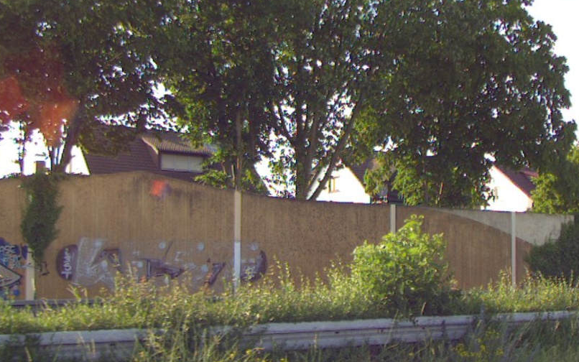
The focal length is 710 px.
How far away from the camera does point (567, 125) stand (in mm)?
30604

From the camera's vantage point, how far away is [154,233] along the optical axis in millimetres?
19830

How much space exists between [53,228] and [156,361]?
1263 centimetres

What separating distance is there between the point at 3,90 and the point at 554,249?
21381 mm

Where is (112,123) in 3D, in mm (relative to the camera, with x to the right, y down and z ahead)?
(-6400, -1978, 25589)

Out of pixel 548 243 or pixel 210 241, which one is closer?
pixel 210 241

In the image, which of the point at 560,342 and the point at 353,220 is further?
the point at 353,220

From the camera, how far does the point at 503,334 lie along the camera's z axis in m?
8.56

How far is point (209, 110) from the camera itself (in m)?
26.6

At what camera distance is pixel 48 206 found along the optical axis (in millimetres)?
18272

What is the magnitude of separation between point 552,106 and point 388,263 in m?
24.6

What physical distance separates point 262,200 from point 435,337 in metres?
13.3

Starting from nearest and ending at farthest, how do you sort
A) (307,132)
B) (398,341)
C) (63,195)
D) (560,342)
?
(398,341)
(560,342)
(63,195)
(307,132)

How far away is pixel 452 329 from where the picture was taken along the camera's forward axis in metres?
8.98

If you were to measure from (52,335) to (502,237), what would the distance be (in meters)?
23.4

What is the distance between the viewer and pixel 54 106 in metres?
23.4

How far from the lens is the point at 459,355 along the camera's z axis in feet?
27.7

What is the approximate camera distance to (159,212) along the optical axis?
65.3ft

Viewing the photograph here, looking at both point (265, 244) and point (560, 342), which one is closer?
point (560, 342)

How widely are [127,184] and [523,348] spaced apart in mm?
13375

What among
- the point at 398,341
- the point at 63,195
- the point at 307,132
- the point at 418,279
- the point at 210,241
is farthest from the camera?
the point at 307,132

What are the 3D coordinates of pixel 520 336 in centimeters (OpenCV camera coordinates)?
(289, 188, 882)

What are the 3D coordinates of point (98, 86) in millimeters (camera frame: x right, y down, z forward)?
(-6572, -3080, 24458)
